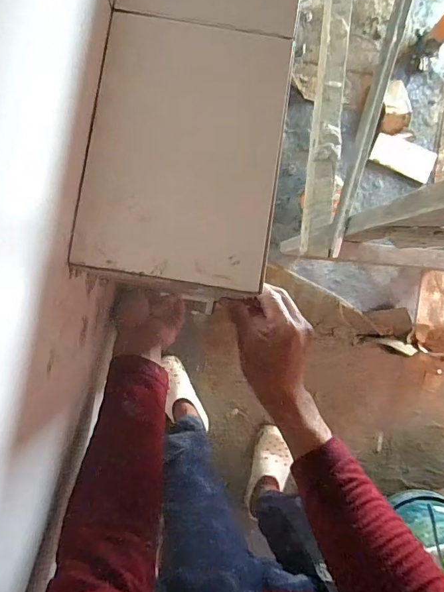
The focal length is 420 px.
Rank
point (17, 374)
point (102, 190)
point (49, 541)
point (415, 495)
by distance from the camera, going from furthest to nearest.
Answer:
point (415, 495), point (49, 541), point (102, 190), point (17, 374)

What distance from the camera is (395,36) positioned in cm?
63.3

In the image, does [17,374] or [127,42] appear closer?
[17,374]

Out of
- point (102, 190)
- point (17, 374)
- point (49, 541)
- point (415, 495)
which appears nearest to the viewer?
point (17, 374)

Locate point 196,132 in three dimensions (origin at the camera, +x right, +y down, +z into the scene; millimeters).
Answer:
(-20, -126, 316)

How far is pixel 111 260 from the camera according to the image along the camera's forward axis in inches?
12.09

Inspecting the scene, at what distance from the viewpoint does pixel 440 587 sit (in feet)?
1.241

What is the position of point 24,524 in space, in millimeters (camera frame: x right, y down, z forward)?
(-143, 165, 306)

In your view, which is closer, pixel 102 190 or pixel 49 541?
pixel 102 190

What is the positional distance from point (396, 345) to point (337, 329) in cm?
17.4

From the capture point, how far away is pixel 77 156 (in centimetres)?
28.9

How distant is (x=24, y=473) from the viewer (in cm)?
28.8

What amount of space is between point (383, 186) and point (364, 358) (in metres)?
0.521

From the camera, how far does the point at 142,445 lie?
16.95 inches

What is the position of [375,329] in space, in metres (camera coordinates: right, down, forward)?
(0.447, 0.094, 1.283)

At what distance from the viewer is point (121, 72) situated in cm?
31.0

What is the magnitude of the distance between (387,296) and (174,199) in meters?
1.107

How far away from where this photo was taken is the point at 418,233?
0.652m

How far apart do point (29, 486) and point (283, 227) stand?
1.085 metres

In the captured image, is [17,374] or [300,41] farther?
[300,41]

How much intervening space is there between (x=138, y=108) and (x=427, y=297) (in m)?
1.209

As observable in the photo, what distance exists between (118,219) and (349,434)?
116.9 centimetres

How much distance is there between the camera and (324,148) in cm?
86.2
